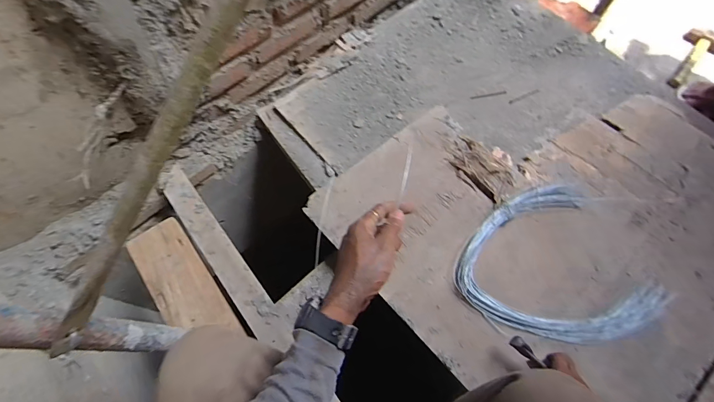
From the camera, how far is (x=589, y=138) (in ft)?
3.133

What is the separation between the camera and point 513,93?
1.021 m

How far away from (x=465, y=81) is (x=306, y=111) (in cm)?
45.5

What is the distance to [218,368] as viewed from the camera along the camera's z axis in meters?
0.388

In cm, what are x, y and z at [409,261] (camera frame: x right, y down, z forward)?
(11.5, 13.1, 80.3)

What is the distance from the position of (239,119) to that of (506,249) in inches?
30.38

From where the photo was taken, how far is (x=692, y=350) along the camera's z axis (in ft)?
2.313

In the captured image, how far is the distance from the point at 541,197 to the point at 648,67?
948 millimetres

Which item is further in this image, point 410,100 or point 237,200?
point 237,200

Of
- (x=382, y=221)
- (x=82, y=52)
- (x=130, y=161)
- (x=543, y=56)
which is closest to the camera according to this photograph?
(x=382, y=221)

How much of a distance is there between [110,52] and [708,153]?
1368 millimetres

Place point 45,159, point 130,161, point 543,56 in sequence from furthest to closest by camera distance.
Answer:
point 543,56, point 130,161, point 45,159

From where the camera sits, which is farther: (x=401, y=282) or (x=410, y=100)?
(x=410, y=100)

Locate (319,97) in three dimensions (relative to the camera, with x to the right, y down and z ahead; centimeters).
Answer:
(-10.6, -29.0, 102.8)

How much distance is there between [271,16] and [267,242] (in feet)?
2.238

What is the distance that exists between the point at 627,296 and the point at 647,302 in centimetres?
3.8

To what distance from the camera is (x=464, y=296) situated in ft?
2.493

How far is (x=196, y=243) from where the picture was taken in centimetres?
84.3

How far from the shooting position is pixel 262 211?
1206 millimetres

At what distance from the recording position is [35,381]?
25.81 inches

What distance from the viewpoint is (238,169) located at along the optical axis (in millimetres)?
1084

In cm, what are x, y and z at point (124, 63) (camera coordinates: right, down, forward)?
(-43.4, -25.7, 68.7)

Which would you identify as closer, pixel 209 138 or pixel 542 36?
pixel 209 138
